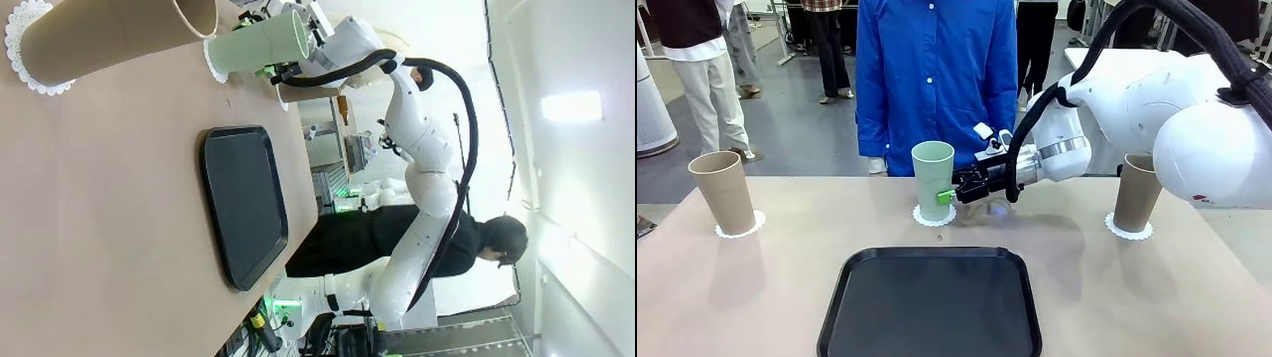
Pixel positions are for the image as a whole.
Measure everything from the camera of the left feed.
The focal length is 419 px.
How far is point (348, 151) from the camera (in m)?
2.550
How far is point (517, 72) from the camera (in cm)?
354.2
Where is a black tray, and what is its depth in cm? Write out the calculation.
Location: (243, 201)
Endpoints: (228, 127), (260, 276)
Size in pixels = √((260 - 228)² + (276 - 127)²) = 152 px
Real size ≈ 26.6 cm
Distance from the camera = focal length · real size / size in pixels = 419 · 26.6 / 152 = 73.3 cm
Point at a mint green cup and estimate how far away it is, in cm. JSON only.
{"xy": [257, 46], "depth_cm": 65.1}
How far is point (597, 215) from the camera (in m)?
2.635
